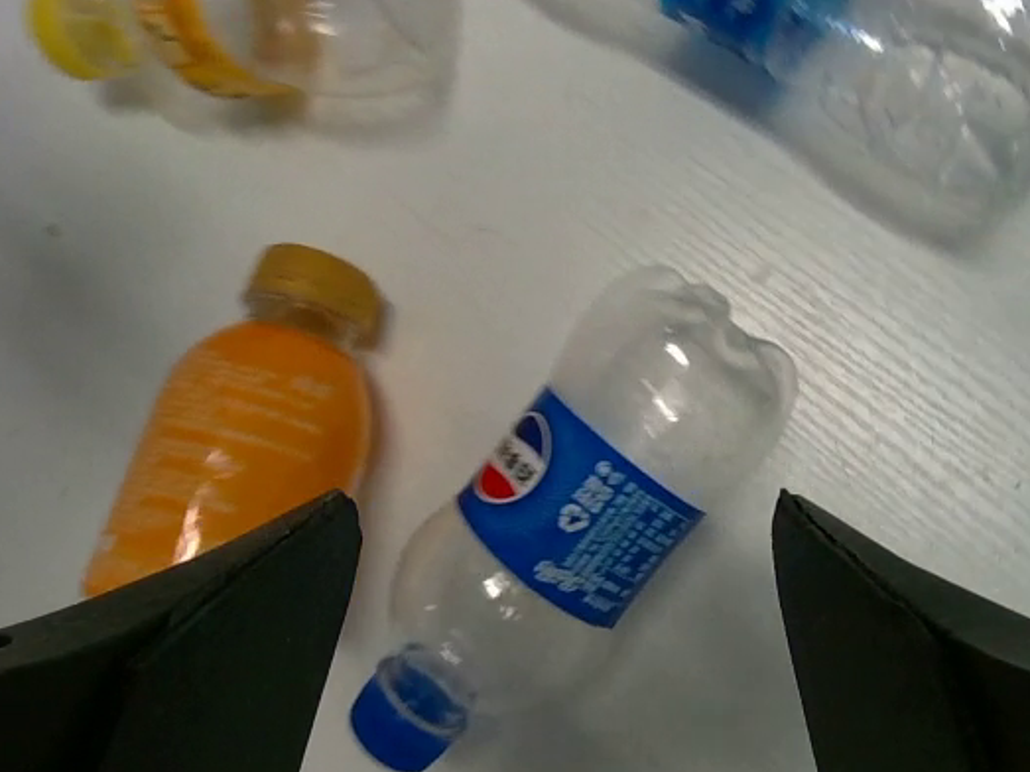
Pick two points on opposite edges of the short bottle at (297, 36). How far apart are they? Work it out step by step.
True size ≈ 14.8 cm
Opposite edges: (34, 36), (457, 36)
Size in the image = 457 − 34 = 423 px
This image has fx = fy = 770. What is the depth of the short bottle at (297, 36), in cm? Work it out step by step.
Depth = focal length × true size ÷ size in the image = 770 × 14.8 ÷ 423 = 26.9 cm
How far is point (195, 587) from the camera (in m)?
0.097
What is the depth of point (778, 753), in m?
0.232
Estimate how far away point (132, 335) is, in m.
0.294
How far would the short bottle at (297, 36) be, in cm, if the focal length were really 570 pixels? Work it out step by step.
Depth = focal length × true size ÷ size in the image = 570 × 14.8 ÷ 423 = 19.9 cm
